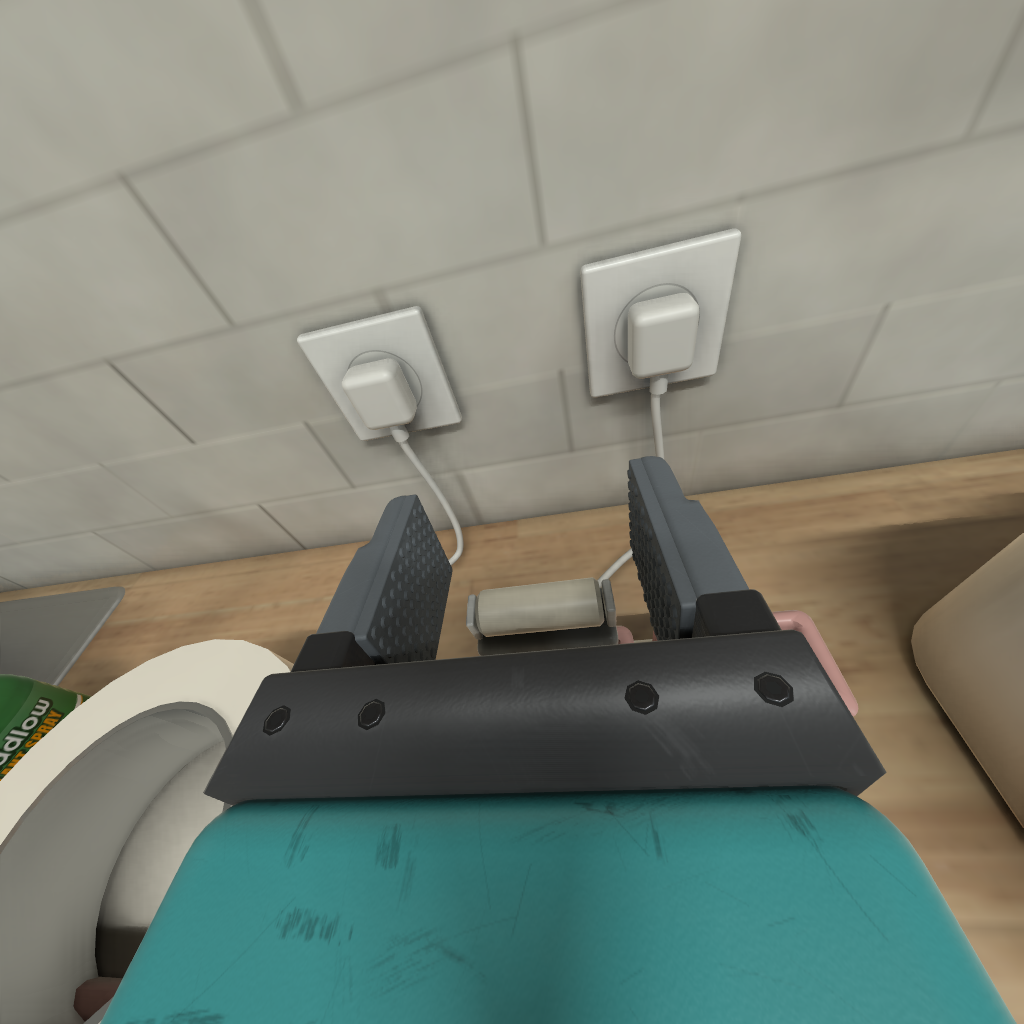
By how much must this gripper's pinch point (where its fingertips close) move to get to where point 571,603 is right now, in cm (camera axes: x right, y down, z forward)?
(1.3, 2.6, -0.7)

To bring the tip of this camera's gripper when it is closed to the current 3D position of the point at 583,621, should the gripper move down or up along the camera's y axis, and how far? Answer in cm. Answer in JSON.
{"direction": "down", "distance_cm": 3.2}

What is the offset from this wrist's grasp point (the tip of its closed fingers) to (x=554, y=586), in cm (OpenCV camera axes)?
(0.8, 2.2, -0.2)

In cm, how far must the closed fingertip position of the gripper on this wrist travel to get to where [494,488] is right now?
22.7

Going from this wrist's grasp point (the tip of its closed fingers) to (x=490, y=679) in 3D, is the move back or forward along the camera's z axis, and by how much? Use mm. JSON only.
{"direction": "back", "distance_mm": 67}

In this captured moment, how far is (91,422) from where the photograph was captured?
0.993 ft

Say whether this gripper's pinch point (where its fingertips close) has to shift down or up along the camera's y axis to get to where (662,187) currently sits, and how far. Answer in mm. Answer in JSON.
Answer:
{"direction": "up", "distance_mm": 166}

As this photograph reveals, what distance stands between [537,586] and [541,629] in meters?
0.014

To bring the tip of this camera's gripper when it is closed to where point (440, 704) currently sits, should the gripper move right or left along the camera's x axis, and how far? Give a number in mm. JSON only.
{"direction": "left", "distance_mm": 17}

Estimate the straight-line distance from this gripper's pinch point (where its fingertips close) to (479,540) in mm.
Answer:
255

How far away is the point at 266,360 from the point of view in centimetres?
26.4

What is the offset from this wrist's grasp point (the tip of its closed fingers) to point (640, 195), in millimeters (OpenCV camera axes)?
(59, -164, 66)

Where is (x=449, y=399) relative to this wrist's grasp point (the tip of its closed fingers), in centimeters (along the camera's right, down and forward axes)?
(-5.0, -8.3, 14.5)

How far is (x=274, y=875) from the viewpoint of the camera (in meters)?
0.050

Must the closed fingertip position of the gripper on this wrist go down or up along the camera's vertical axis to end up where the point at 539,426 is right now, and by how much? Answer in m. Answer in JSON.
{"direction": "up", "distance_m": 0.070}

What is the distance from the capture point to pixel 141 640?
39.4 cm

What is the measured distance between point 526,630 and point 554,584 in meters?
0.018

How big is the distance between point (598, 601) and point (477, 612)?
40mm

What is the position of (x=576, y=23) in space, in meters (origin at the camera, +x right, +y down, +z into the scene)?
(0.026, -0.197, 0.157)

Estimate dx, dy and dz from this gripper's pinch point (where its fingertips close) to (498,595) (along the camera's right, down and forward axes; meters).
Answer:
(-0.010, 0.025, 0.000)
